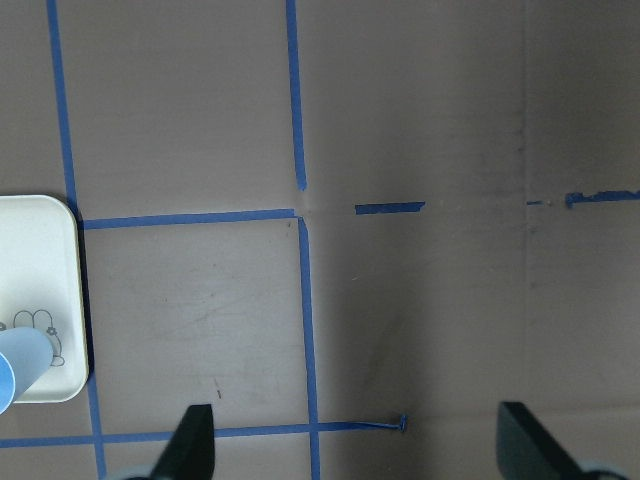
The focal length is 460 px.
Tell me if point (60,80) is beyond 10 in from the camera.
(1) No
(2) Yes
(2) Yes
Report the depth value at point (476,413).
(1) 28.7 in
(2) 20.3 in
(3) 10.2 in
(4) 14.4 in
(2) 20.3 in
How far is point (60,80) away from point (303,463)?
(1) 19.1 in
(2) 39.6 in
(1) 19.1 in
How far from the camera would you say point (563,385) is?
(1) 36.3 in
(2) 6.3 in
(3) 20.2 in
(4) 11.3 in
(3) 20.2 in
